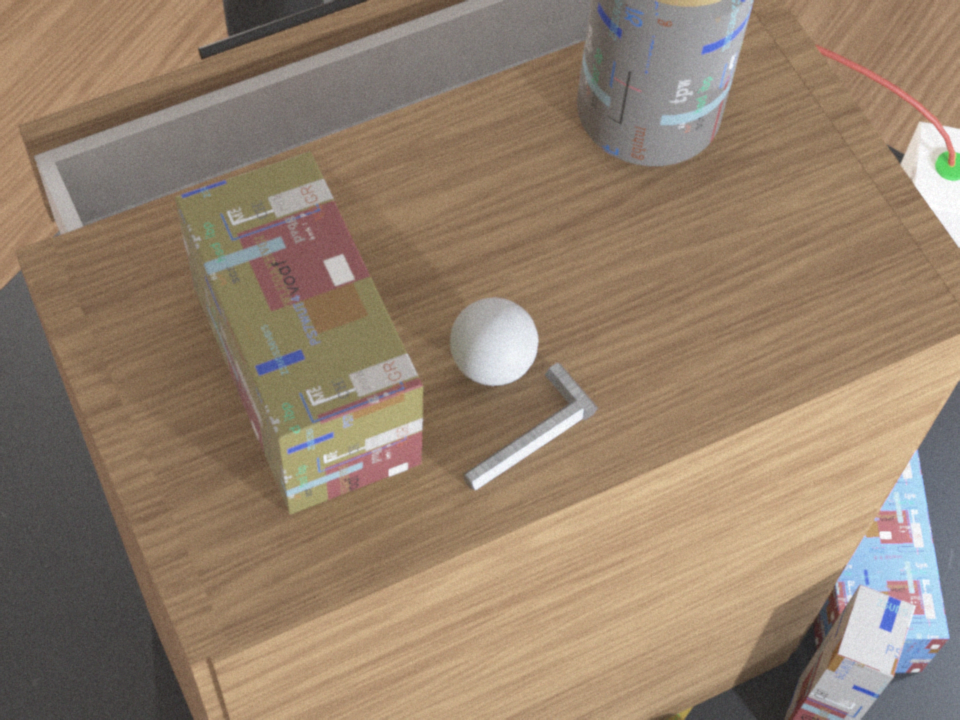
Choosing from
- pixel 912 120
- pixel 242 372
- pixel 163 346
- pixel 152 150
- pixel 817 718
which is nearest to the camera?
pixel 242 372

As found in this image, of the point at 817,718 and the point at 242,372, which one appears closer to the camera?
the point at 242,372

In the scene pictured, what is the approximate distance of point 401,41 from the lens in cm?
94.4

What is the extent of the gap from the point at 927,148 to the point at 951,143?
0.035m

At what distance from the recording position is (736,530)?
93.1 cm

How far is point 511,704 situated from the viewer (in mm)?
1019

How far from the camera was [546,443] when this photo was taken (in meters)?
0.792

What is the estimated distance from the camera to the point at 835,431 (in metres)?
0.865

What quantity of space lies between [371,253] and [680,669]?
438mm

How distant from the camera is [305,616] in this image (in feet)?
2.458

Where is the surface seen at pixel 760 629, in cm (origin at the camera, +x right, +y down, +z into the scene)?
(18.5, 17.8, 115.2)

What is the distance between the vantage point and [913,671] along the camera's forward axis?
1.275 meters

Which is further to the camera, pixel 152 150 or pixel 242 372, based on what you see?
pixel 152 150

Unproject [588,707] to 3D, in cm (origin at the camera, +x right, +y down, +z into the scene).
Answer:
(6.9, 22.1, 111.4)

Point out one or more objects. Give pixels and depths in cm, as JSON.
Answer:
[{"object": "box", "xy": [853, 659], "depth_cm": 107.3}, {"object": "ball", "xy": [493, 341], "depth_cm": 77.3}]

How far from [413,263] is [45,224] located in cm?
150.0

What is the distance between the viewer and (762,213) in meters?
0.856

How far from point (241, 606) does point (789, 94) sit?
15.02 inches
